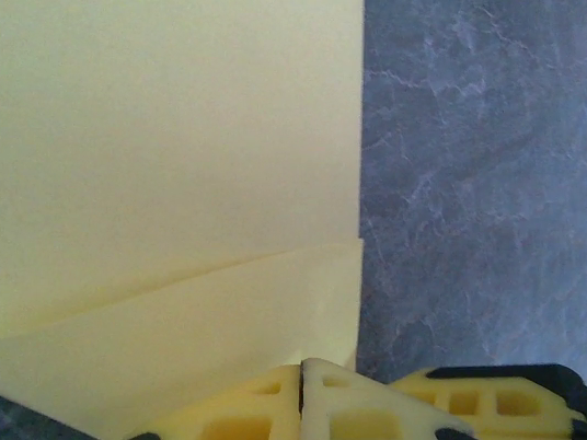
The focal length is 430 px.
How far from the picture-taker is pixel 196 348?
0.092 metres

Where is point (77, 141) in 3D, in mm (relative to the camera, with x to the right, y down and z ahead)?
(-38, -14, 76)

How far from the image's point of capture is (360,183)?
121 mm

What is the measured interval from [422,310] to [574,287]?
0.147 m

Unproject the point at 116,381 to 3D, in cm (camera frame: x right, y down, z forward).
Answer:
(-3.4, 3.1, 8.2)

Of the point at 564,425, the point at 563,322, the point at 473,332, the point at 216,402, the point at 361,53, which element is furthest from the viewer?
the point at 563,322

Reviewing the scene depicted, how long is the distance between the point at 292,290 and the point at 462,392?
0.053 meters

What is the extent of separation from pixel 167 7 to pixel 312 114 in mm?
41

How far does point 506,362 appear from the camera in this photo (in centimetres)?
19.0

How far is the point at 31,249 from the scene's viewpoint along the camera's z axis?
72 mm

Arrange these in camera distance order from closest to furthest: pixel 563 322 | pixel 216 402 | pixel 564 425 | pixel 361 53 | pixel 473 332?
pixel 216 402
pixel 564 425
pixel 361 53
pixel 473 332
pixel 563 322

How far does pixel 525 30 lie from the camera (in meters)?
0.174

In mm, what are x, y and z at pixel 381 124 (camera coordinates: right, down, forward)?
(25, -28, 124)

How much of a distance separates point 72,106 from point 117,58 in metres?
0.012

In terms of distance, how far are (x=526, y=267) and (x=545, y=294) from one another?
3.1 cm

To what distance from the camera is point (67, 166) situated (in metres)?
0.075

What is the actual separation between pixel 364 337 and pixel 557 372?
0.169 ft

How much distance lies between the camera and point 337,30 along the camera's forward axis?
0.111 meters

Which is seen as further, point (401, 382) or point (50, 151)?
point (401, 382)

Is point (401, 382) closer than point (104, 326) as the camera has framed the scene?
No

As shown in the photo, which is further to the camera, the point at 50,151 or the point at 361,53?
the point at 361,53

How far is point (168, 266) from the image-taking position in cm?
8.8

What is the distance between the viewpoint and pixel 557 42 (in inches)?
7.68
